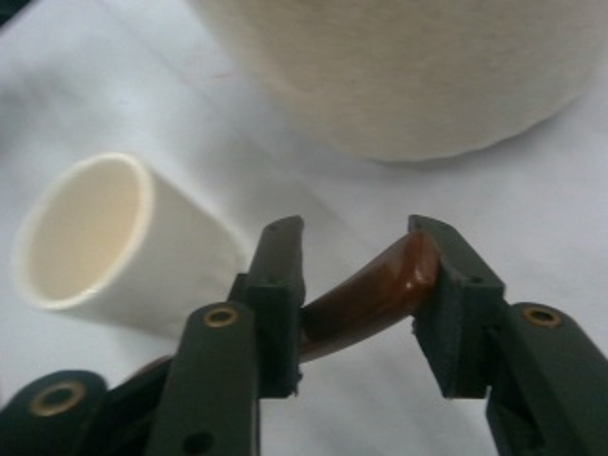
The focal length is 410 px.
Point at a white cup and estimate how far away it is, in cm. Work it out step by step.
Position in the image: (128, 259)
Endpoints: (78, 316), (176, 192)
Apparent size = sqrt((176 - 78)^2 + (316 - 192)^2) = 158 px
Real size: about 5.5 cm
Distance from the camera = focal length * real size / apparent size = 410 * 5.5 / 158 = 14.3 cm
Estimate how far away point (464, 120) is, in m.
0.139
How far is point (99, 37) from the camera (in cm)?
34.5
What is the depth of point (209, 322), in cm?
7.1
